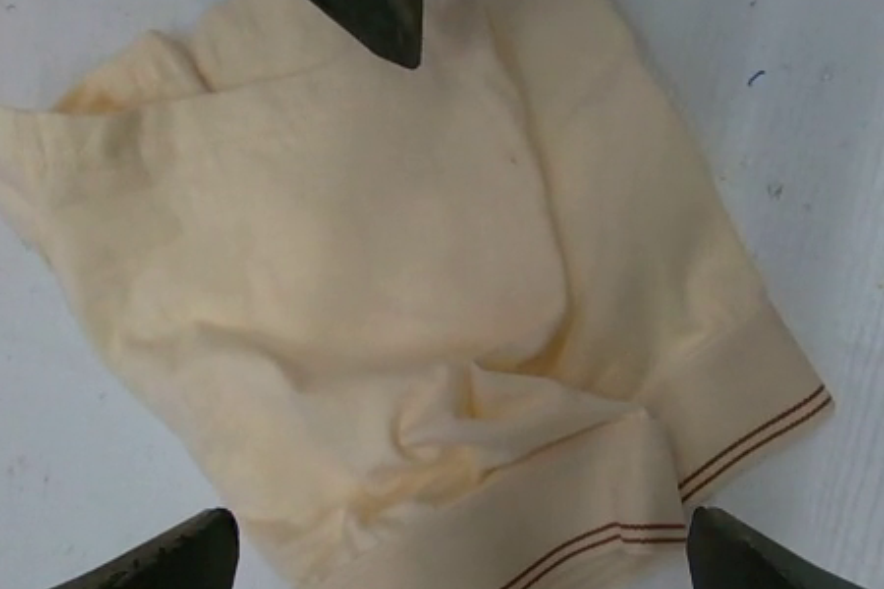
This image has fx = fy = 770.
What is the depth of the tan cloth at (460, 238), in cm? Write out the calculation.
Physical size ≈ 18.7 cm
Edge pixels: (168, 421), (670, 108)
Size in pixels = √((670 - 168)² + (421 - 108)²) = 592 px
Distance from the camera = focal length · physical size / size in pixels = 770 · 18.7 / 592 = 24.3 cm
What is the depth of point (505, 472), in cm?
21.3
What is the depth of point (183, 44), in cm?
25.6
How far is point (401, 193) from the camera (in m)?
0.234
